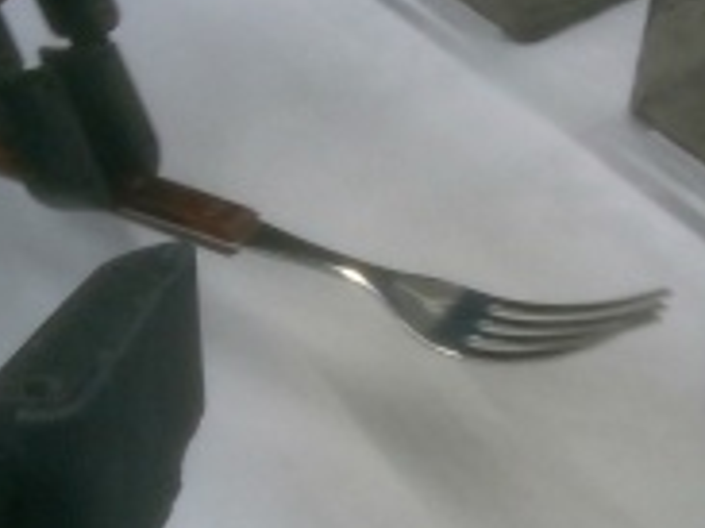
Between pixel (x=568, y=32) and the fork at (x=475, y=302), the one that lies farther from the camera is pixel (x=568, y=32).
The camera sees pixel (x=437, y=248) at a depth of 0.259 metres.
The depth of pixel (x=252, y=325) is 0.244 metres.
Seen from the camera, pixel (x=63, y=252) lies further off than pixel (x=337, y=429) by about 0.049 metres.
